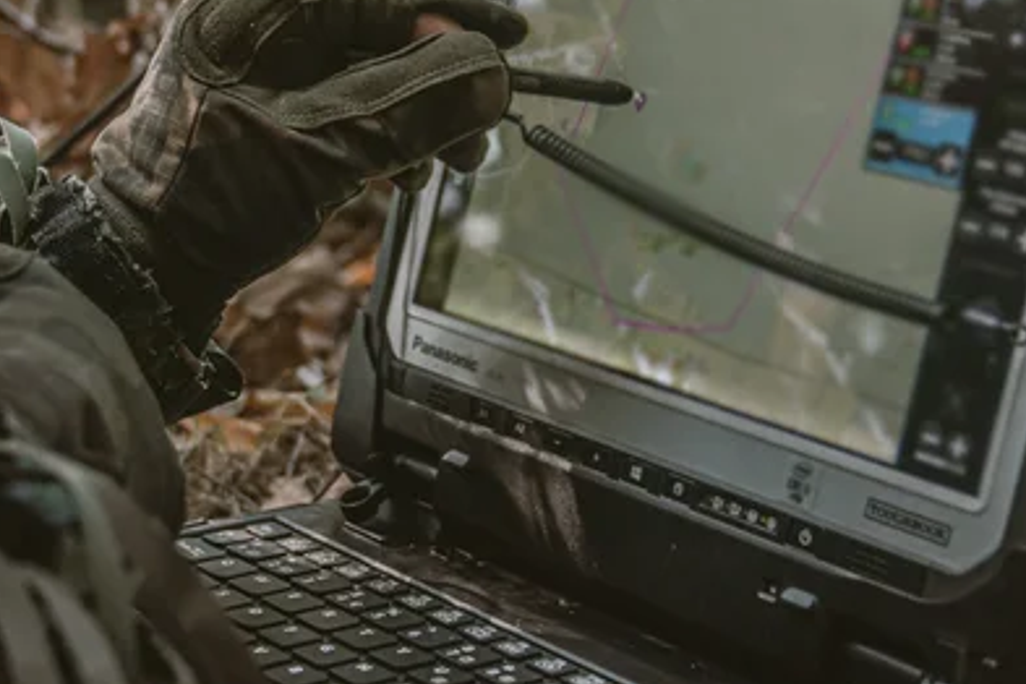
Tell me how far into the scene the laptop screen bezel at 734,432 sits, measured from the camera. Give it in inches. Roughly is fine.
about 25 inches

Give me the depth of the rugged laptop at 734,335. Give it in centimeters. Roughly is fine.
about 64 centimeters

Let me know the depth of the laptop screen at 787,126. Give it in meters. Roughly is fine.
about 0.64 meters

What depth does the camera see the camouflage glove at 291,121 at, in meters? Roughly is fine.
about 0.65 meters

